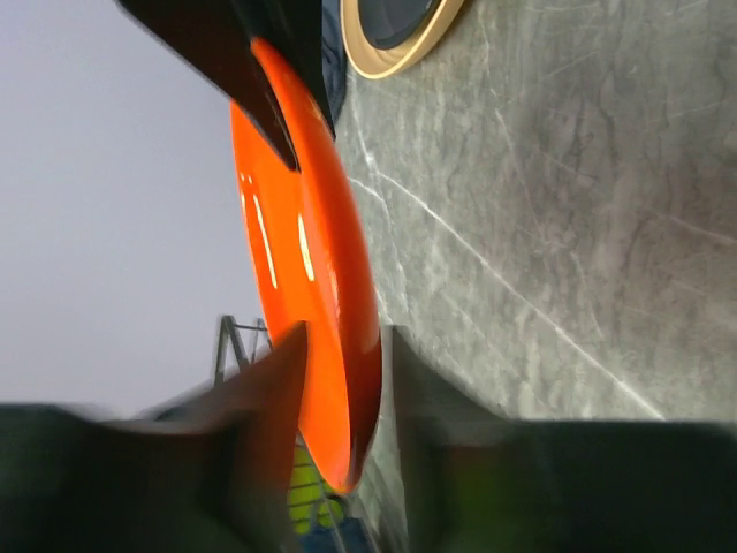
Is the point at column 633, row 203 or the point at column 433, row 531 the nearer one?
the point at column 433, row 531
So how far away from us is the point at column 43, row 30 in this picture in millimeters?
approximately 520 millimetres
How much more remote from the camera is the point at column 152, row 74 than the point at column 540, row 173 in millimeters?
approximately 327 millimetres
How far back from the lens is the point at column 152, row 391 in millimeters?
approximately 664 millimetres
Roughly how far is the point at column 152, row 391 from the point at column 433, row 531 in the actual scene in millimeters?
approximately 705 millimetres
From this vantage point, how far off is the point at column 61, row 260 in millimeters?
approximately 577 millimetres
